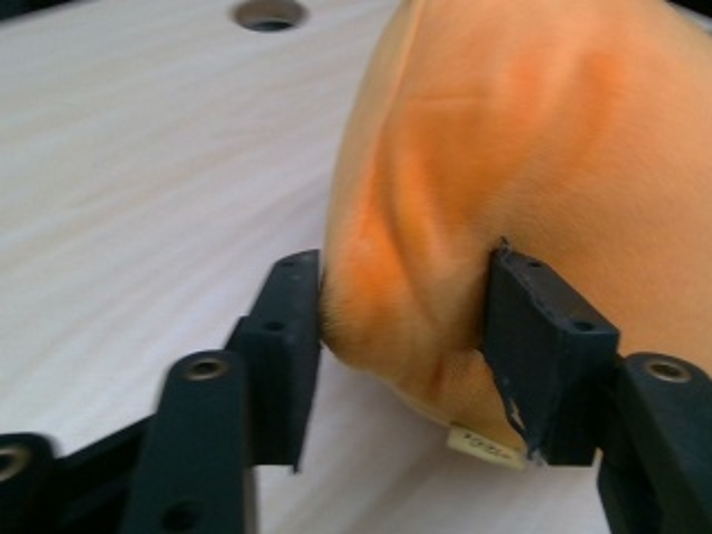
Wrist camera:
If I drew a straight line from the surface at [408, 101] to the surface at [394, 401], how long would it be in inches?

4 inches

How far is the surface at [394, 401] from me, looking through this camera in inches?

7 inches

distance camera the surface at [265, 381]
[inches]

3 inches

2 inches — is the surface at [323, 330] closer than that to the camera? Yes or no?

no

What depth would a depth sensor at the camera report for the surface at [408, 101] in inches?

4 inches

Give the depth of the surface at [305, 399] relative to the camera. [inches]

3 inches

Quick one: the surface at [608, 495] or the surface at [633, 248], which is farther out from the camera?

the surface at [633, 248]

